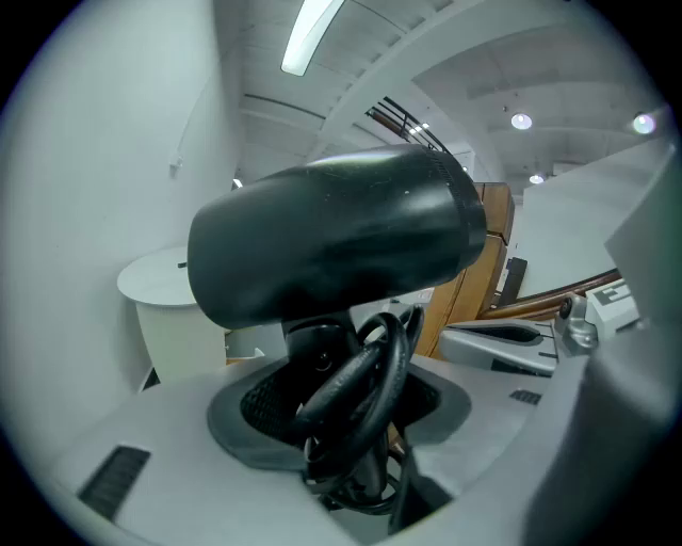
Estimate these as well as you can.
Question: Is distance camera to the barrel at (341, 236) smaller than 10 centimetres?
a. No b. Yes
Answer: b

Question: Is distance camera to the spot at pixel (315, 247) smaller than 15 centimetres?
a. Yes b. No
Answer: a

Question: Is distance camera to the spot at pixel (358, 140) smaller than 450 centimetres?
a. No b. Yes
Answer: b

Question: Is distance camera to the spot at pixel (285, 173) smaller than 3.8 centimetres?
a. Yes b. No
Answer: b

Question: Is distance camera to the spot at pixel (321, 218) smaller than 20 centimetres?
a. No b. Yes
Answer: b

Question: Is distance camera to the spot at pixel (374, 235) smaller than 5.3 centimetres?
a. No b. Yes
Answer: a

